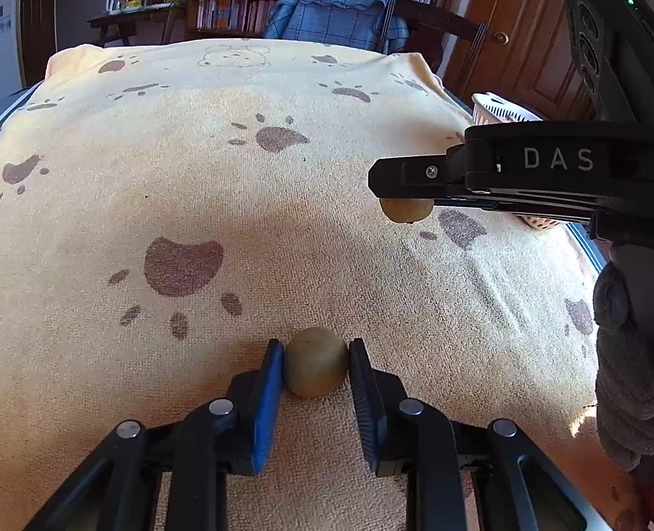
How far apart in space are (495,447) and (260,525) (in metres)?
0.083

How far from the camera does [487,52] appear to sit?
1120mm

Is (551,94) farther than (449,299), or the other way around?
(551,94)

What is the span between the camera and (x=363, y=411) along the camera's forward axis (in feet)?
0.273

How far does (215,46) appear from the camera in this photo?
0.367 m

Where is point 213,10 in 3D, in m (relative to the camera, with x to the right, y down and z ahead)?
(-0.707, -1.647, 1.398)

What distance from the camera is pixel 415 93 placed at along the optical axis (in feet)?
1.263

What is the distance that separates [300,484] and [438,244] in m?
0.164

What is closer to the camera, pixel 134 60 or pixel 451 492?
pixel 451 492

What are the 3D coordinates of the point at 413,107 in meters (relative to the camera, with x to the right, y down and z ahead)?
(0.111, -0.199, 0.347)

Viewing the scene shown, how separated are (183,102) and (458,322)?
0.937 feet

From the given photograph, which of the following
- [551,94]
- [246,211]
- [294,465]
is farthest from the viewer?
[551,94]

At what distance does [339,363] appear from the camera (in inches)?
4.51

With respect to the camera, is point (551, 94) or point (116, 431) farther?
point (551, 94)

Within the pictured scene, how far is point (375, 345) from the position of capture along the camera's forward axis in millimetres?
142

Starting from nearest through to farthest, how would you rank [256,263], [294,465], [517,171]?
[517,171]
[294,465]
[256,263]

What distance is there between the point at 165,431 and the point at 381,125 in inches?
12.18

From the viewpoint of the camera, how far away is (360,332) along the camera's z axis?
0.145 m

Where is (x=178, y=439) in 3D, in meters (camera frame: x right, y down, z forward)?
(-0.035, 0.042, 0.060)

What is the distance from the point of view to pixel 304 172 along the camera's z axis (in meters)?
0.215

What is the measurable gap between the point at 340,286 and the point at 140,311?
0.327ft

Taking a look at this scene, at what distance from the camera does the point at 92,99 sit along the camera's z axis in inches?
9.02

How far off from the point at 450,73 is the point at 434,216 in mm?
1507
